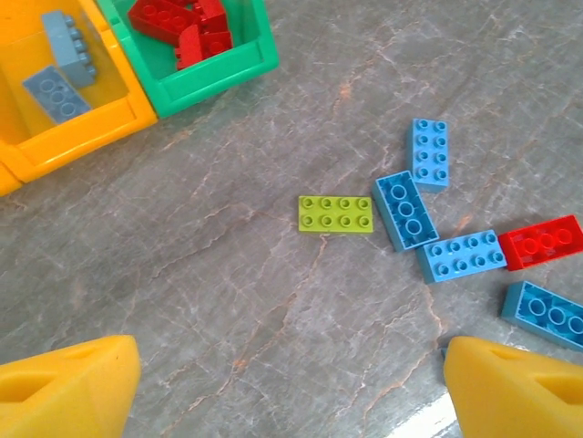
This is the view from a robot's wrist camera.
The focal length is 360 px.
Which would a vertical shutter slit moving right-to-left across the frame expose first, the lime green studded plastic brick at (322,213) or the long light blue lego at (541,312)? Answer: the long light blue lego
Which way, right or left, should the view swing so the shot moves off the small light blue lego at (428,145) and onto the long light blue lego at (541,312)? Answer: right
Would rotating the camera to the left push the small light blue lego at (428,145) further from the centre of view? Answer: yes
